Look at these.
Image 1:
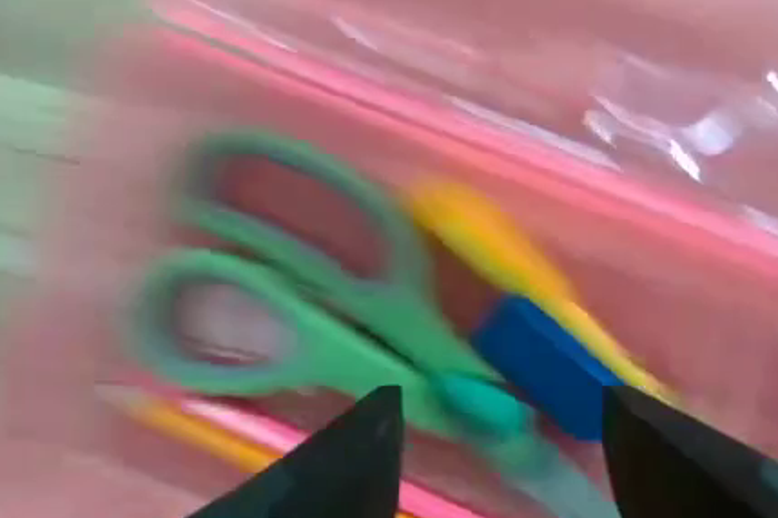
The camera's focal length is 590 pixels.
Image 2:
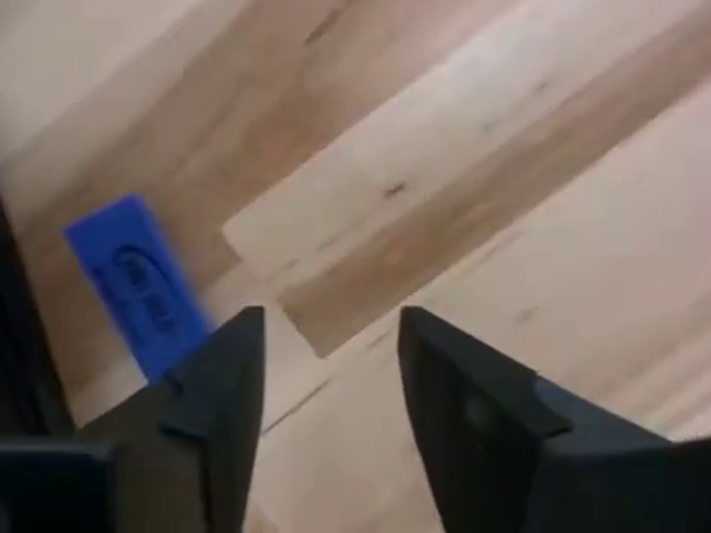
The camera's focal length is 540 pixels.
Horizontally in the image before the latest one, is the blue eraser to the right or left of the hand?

Right.

